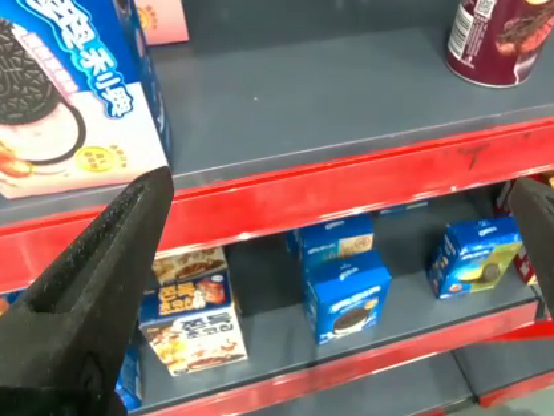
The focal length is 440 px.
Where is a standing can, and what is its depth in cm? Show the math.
Position in the image: (506, 20)
Edge pixels: (459, 1), (550, 33)
Span in the image = sqrt((550 - 459)^2 + (33 - 1)^2) = 96 px
Real span ≈ 6.5 cm
Distance from the camera = focal length * real span / span in the image = 440 * 6.5 / 96 = 29.8 cm
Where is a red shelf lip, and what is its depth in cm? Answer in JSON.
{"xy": [415, 166], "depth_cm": 29.8}
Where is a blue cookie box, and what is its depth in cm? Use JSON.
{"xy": [15, 80], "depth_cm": 19.7}
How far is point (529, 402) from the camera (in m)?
1.051
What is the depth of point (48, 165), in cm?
23.7
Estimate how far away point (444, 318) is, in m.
0.661
